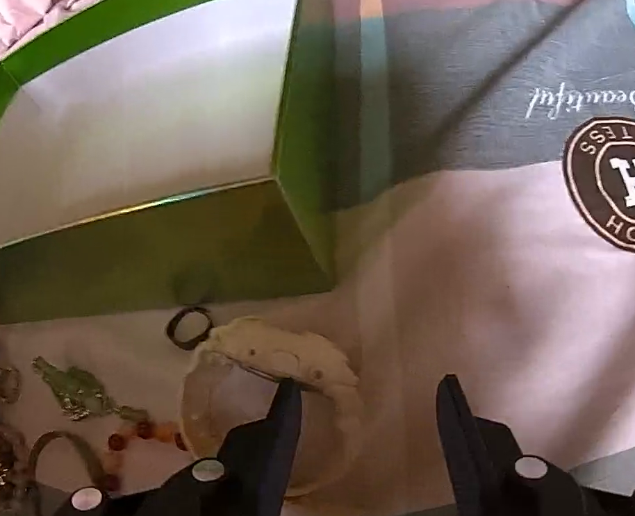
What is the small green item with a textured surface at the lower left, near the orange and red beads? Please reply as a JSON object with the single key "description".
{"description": "a small green ornament with a textured surface"}

Give the depth of point (125, 246) relative to the camera.
13.8 centimetres

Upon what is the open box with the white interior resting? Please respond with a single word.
Fabric

What's the distance between the bedspread @ (621, 314) and point (528, 288)?
4.0 centimetres

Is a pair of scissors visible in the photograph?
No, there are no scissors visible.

From the empty green box @ (135, 244), how far is point (125, 246)?
0.5 centimetres

